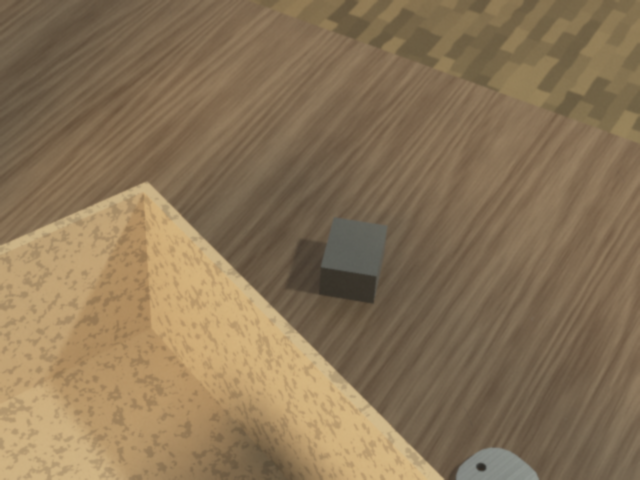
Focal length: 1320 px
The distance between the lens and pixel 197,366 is 50.1 centimetres.
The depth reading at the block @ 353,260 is 53.8 centimetres.
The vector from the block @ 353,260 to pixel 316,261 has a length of 2.6 centimetres.
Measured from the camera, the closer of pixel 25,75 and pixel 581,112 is pixel 25,75.
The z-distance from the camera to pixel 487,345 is 53.0 centimetres.
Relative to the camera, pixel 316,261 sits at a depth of 56.0 centimetres.
